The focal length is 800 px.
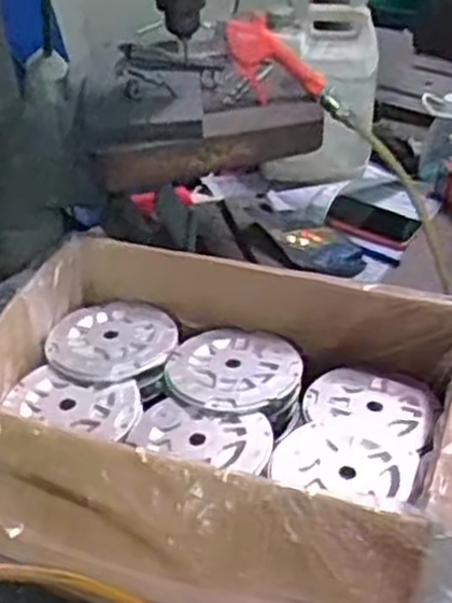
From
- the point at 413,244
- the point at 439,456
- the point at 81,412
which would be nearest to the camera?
the point at 439,456

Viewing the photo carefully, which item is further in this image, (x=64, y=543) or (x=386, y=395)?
(x=386, y=395)

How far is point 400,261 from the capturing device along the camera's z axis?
1182 mm

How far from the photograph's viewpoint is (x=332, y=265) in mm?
1135

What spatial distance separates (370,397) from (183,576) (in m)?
0.270

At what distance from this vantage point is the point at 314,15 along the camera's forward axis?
1188 millimetres

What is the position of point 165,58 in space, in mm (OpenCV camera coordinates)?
(-69, -275, 940)

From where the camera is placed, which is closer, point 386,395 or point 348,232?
point 386,395

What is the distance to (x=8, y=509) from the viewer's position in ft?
2.248

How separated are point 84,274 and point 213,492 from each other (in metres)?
0.363

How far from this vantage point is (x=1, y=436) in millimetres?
688

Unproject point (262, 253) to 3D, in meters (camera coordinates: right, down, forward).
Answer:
(0.050, -0.065, 1.108)

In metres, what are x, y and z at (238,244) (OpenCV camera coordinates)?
(0.017, -0.077, 1.109)

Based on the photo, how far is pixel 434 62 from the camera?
161.2 centimetres

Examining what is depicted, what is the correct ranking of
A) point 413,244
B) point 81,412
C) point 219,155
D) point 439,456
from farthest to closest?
point 413,244
point 219,155
point 81,412
point 439,456

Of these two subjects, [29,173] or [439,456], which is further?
[29,173]

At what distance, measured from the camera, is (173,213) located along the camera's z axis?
1.090m

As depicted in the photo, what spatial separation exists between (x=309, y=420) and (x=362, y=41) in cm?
65.4

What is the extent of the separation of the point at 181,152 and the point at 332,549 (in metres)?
0.444

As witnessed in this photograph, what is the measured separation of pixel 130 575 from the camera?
648 millimetres

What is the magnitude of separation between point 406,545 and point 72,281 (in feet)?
1.622

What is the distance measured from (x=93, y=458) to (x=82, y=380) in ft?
0.521

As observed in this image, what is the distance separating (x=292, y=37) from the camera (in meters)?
1.219
